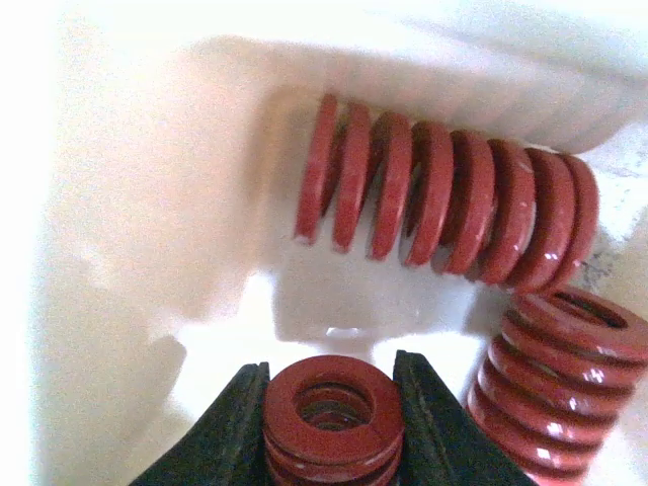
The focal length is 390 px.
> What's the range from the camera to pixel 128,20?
about 8.8 centimeters
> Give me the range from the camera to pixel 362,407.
about 8.6 centimeters
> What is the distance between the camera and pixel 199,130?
about 9.5 centimeters
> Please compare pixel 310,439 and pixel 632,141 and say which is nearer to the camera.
pixel 310,439
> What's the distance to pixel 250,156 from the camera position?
about 9.7 centimeters
